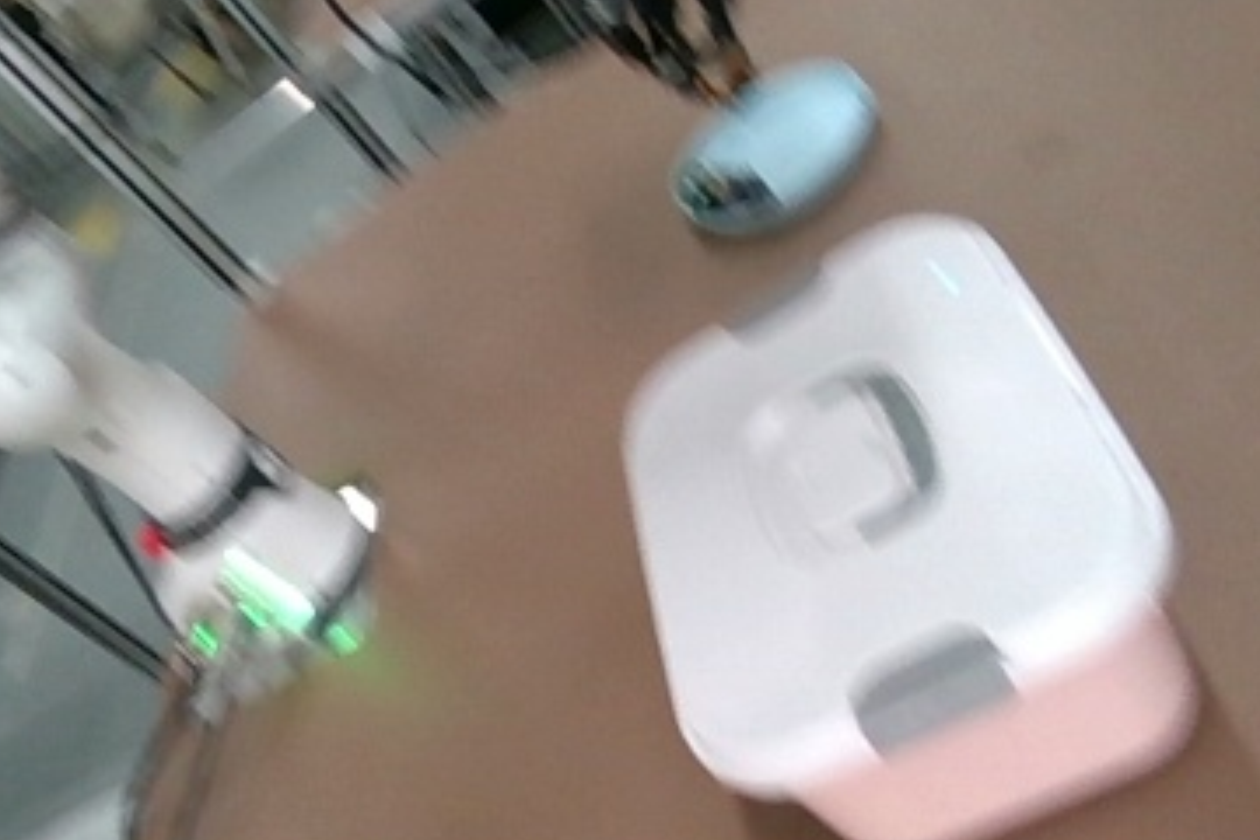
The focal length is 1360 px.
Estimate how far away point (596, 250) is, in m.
1.328
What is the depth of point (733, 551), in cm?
70.8
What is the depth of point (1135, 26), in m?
1.016
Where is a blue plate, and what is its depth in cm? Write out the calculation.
Location: (782, 148)
Endpoints: (698, 232), (856, 74)
Apparent size = sqrt((856 - 698)^2 + (232 - 74)^2) = 223 px
Real size: about 19.5 cm
Depth = focal length * real size / apparent size = 1360 * 19.5 / 223 = 118.9 cm
